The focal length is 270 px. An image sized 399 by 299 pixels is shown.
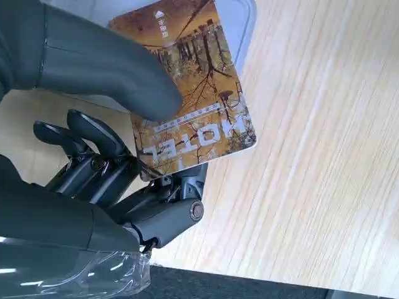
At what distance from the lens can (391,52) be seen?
0.759 feet

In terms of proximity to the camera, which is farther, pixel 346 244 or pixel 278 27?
pixel 346 244

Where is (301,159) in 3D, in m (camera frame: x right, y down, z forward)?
(0.082, 0.008, 0.224)

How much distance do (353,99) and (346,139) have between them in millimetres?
33

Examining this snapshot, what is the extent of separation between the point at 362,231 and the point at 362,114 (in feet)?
0.382

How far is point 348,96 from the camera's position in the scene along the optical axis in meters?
0.226

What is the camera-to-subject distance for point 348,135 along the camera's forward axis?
236 mm

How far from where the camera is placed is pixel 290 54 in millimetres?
198

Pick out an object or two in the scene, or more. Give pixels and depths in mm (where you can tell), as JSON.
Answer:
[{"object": "card", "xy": [196, 93]}, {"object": "sensor", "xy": [237, 16], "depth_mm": 166}]

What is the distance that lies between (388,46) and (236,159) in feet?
0.514

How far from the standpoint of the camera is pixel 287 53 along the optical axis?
0.197m

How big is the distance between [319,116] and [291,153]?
37 millimetres

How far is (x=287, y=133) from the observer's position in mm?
213

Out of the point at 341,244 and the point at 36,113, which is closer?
the point at 36,113

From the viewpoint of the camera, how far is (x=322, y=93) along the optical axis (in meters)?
0.216

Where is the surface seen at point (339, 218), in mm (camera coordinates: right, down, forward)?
(127, 63, 255)

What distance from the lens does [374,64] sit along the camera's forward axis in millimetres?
228
